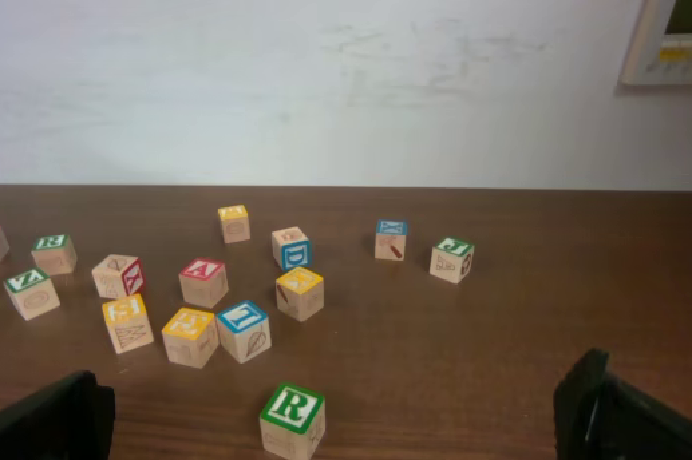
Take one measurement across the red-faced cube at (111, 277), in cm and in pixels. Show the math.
True size ≈ 4.2 cm
Opposite edges: (95, 283), (141, 268)
Apparent size = √((141 − 95)² + (283 − 268)²) = 48 px
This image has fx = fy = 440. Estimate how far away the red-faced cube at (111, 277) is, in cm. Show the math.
Distance = focal length × true size / apparent size = 440 × 4.2 / 48 = 38.5 cm
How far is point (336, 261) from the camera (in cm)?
45.7
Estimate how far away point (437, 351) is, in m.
0.340
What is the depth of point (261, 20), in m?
0.534
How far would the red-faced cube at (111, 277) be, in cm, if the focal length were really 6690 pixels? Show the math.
Distance = focal length × true size / apparent size = 6690 × 4.2 / 48 = 585.4 cm
